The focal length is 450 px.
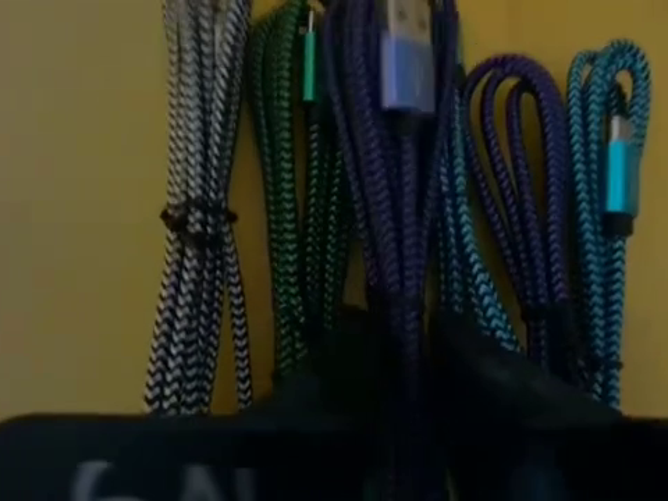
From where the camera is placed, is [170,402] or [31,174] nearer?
[170,402]

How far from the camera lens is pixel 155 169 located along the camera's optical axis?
0.123 m

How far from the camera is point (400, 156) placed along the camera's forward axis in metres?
0.095

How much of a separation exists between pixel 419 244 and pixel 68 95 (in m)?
0.104

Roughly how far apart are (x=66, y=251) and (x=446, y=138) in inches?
3.92

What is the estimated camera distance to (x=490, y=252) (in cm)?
11.0

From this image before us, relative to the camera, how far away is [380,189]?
93 mm

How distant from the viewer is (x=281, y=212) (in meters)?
0.106

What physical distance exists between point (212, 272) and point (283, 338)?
0.022m

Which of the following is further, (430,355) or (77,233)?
(77,233)

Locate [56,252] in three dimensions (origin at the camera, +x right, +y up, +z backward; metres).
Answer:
(-0.071, -0.001, -0.121)

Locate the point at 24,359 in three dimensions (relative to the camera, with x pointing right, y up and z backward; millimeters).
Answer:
(-76, -27, -116)

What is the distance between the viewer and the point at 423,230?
94 millimetres

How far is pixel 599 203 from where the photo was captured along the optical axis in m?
0.103

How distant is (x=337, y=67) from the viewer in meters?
0.101

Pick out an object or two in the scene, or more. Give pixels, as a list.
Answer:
- green-and-black braided cable [285, 209]
- dark purple braided cable [394, 209]
- white-and-black braided cable [199, 209]
- teal braided cable [615, 153]
- violet braided cable [530, 181]

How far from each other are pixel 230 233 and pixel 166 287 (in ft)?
0.060

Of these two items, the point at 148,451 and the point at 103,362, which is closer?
the point at 148,451
